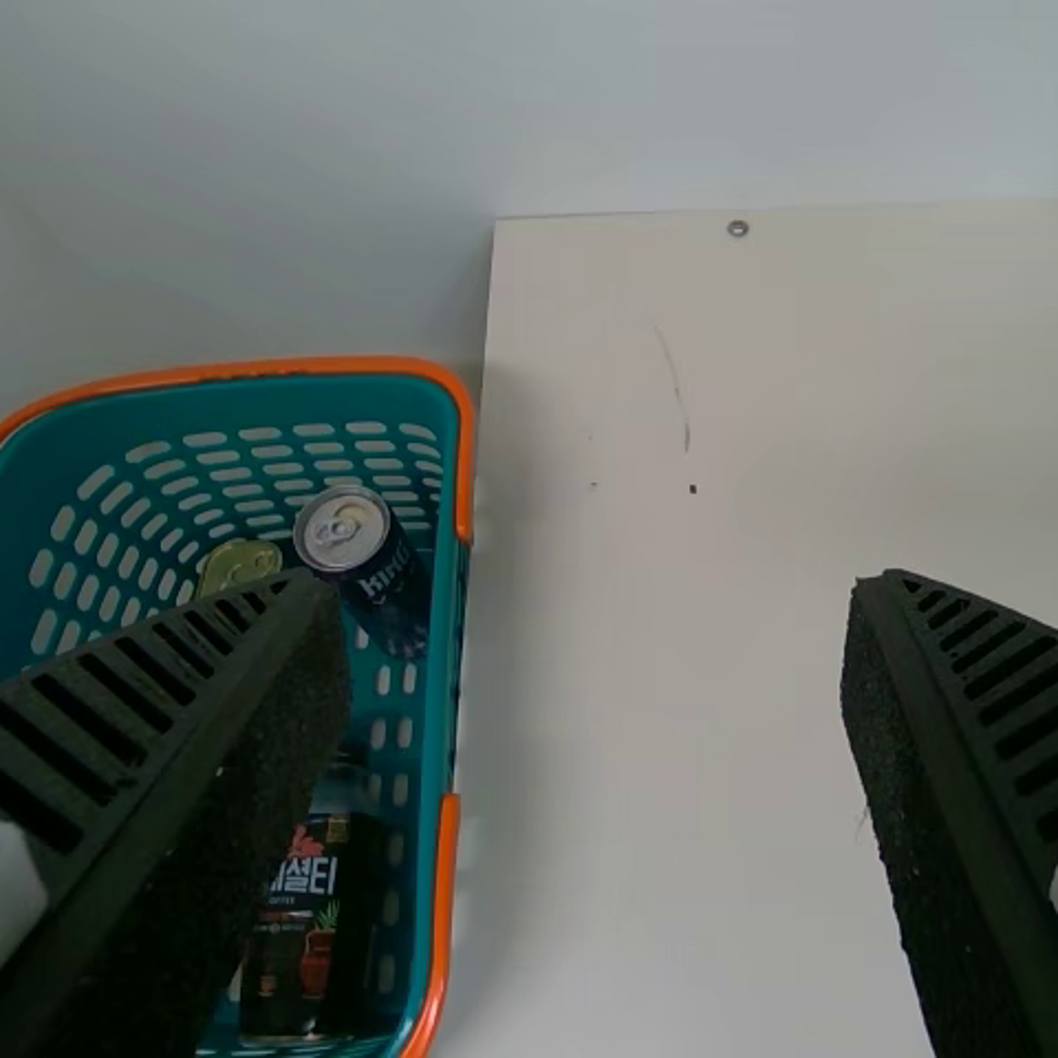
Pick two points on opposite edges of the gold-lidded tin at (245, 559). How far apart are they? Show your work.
Actual span ≈ 5.6 cm
Edge pixels: (202, 573), (280, 549)
Apparent span = √((280 - 202)² + (573 - 549)²) = 82 px
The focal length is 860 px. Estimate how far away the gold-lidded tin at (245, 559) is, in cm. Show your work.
Depth = focal length · actual span / apparent span = 860 · 5.6 / 82 = 58.7 cm
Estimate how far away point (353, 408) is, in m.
0.521
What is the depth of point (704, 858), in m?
0.413
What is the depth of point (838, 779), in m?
0.428
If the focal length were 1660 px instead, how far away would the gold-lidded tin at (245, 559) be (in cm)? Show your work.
Depth = focal length · actual span / apparent span = 1660 · 5.6 / 82 = 113.4 cm
